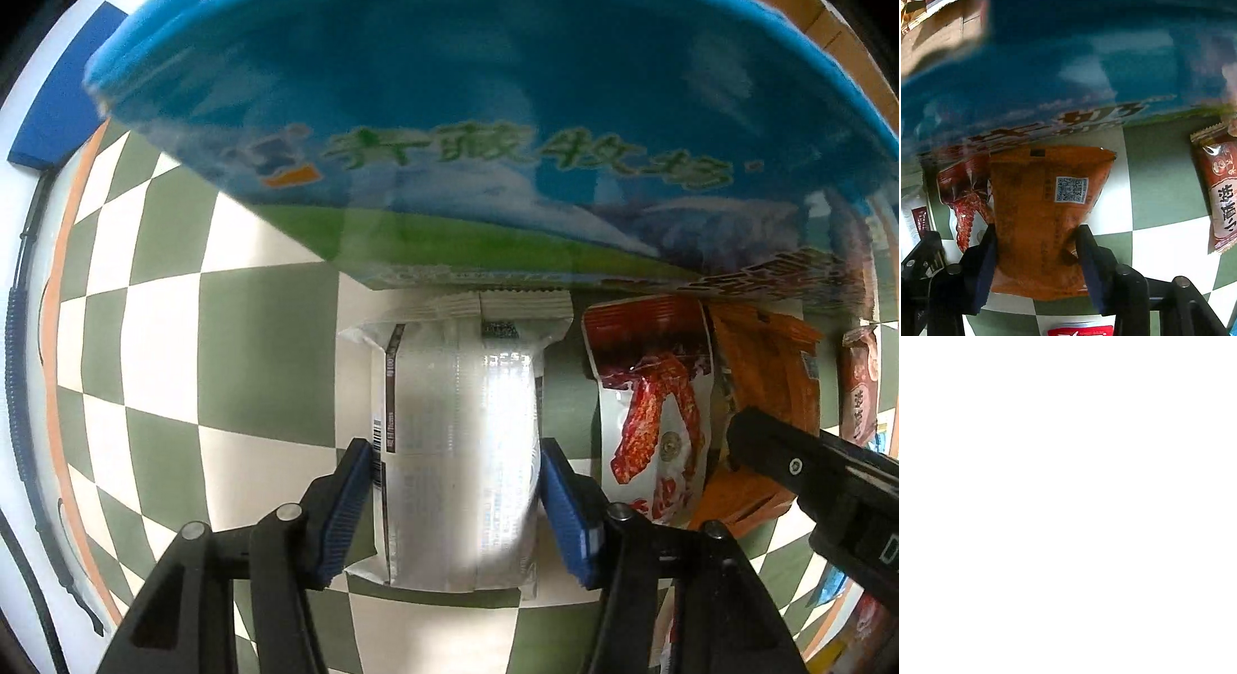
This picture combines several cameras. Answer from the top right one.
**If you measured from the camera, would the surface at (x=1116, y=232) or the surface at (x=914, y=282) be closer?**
Pretty sure it's the surface at (x=914, y=282).

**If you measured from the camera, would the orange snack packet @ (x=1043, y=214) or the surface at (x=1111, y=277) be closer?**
Pretty sure it's the surface at (x=1111, y=277).

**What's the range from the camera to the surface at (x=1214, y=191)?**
That's 11.9 cm.

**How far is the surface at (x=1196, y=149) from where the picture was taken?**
I'd say 12.2 cm.

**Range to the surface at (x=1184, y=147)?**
About 12.3 cm from the camera.

